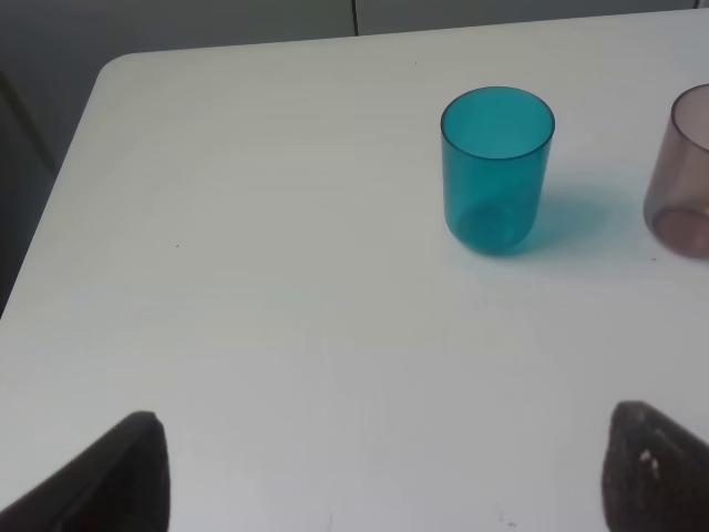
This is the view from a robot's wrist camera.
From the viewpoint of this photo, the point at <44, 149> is 40.2 inches away.
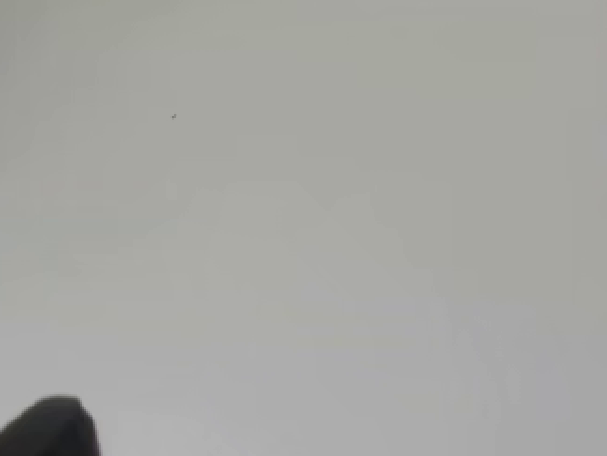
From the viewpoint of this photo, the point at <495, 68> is 19.7 inches away.
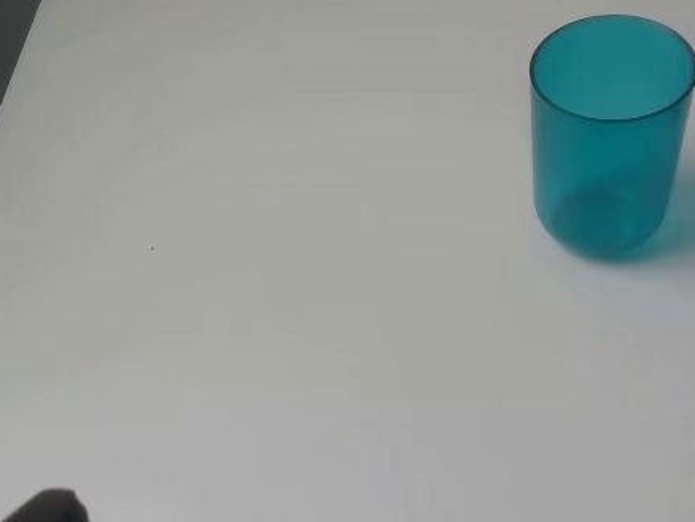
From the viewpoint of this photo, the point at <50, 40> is 26.2 inches away.
